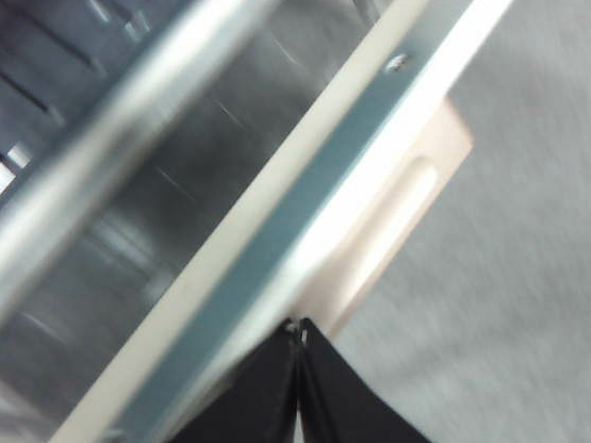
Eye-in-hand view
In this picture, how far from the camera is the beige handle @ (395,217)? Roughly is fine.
13 centimeters
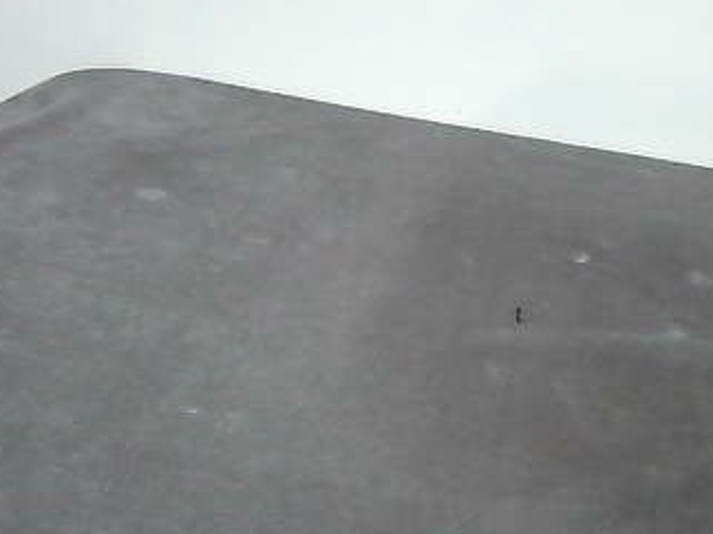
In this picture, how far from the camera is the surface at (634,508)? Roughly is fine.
34 centimeters
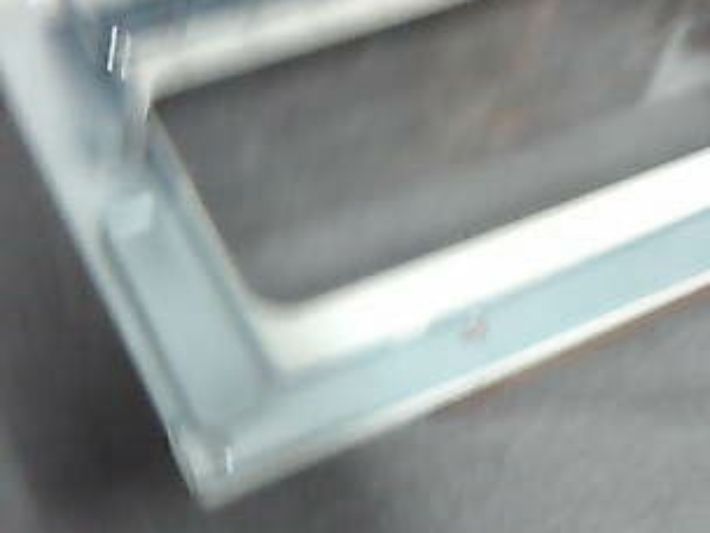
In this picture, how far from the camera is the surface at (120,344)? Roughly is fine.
33 centimeters
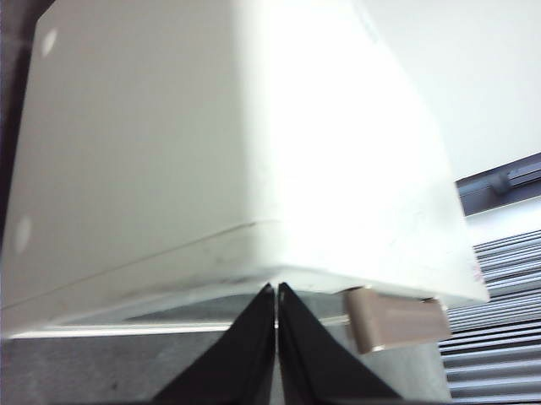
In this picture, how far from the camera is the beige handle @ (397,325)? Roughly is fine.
19 centimeters
